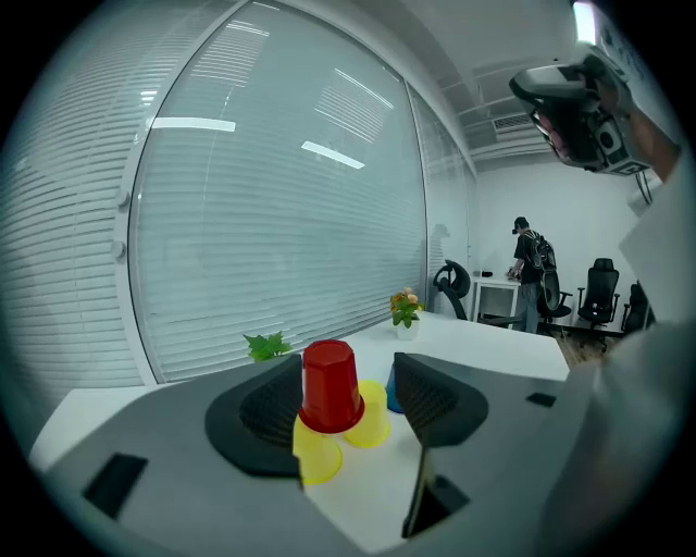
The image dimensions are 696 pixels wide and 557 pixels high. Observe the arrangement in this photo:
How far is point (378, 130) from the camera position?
1.791 feet

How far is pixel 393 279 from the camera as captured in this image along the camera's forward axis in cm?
64.7

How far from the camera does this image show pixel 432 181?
0.82 meters

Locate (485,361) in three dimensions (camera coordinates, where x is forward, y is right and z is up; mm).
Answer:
(292, 318, -202)

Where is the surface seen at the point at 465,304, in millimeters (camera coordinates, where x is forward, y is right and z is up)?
(1583, 1289, -311)

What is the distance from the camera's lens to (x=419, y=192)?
747mm

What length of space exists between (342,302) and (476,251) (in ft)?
6.95

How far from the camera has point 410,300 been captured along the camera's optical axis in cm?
43.1

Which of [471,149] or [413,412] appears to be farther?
[471,149]

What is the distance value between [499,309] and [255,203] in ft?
10.50

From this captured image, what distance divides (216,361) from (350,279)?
0.42 metres

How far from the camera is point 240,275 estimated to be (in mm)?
313

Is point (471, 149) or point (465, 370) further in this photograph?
point (471, 149)

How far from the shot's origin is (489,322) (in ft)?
6.78

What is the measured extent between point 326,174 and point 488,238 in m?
2.79

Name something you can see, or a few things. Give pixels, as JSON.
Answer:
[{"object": "red cup", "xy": [330, 386]}]

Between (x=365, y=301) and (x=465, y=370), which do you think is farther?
(x=365, y=301)

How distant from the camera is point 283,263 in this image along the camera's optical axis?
37.2cm
